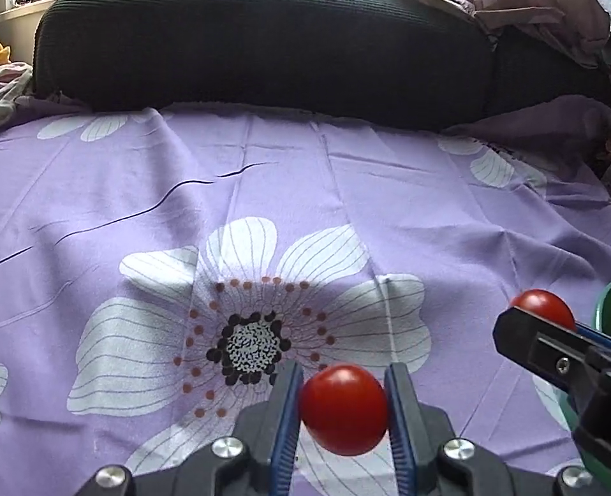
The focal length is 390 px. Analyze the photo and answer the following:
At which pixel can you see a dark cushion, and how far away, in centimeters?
[256, 39], 48.7 centimeters

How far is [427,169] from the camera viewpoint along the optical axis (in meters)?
0.440

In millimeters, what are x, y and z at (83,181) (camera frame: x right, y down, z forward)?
(-229, -71, 352)

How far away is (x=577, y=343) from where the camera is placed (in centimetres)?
9.4

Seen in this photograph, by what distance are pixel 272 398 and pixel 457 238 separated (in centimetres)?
29.0

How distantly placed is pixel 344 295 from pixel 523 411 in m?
0.139

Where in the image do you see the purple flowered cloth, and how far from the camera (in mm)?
(155,217), 324 mm

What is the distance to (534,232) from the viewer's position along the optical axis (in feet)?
1.217

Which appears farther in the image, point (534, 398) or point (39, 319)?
point (39, 319)

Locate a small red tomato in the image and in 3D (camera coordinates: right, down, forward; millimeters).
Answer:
[344,410], at (10, 43, 98)

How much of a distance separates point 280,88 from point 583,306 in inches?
18.29

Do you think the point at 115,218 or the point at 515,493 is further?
the point at 115,218

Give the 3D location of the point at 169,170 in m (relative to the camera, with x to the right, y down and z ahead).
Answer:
(-0.132, -0.076, 0.359)

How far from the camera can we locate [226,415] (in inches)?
8.18

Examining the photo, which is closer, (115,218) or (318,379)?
(318,379)

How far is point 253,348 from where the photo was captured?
0.233 meters

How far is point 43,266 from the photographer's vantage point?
0.269 meters

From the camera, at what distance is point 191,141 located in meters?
0.420

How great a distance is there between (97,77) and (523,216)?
605 mm

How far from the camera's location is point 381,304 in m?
0.252
